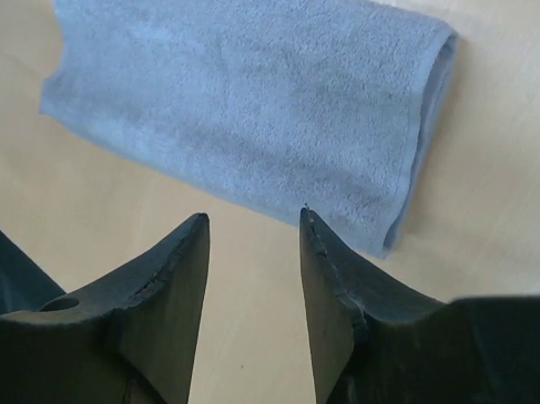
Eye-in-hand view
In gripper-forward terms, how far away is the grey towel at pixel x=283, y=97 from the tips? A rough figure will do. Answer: ~10 centimetres.
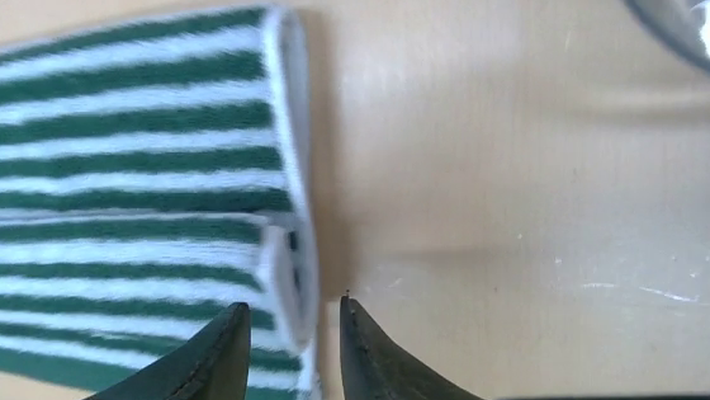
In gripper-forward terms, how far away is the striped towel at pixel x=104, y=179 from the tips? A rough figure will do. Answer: ~8 centimetres.
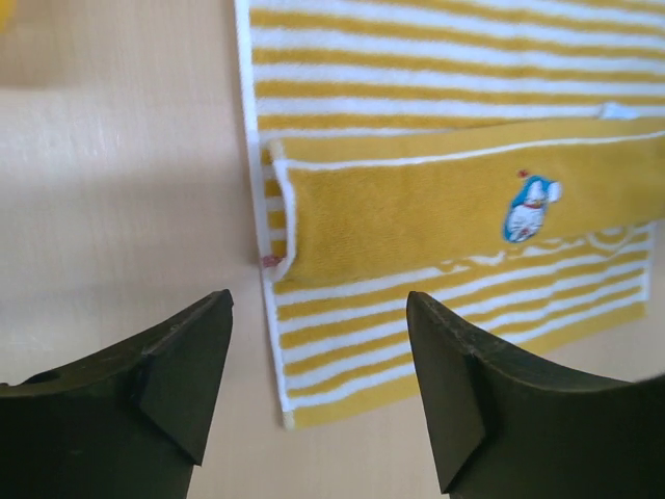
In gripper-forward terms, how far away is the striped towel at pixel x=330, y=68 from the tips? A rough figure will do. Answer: ~14 centimetres.
